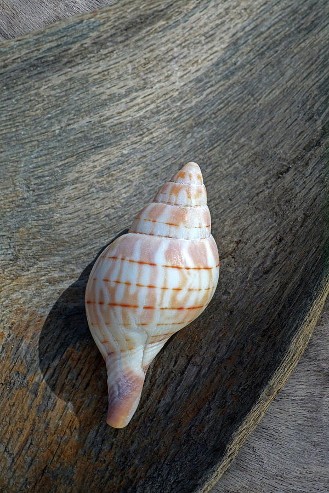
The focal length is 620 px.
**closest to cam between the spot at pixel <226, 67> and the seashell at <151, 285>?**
the seashell at <151, 285>

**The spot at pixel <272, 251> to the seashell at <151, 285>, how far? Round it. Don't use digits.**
two inches

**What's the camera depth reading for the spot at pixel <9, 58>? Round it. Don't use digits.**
seven inches

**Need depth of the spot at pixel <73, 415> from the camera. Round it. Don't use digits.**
seven inches

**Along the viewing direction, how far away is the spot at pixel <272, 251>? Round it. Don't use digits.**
eight inches

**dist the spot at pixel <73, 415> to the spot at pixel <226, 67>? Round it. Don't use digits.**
five inches

